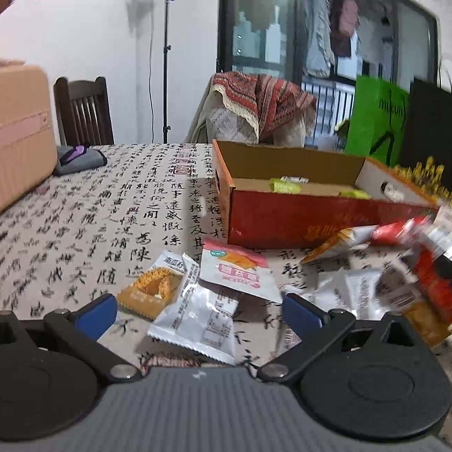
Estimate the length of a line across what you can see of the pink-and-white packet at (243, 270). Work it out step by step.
Actual size ≈ 7.1 cm
Endpoints: (201, 257), (274, 280)
Size in the image = √((274 − 201)² + (280 − 257)²) = 77 px
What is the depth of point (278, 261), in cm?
26.7
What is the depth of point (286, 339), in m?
0.18
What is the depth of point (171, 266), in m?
0.25
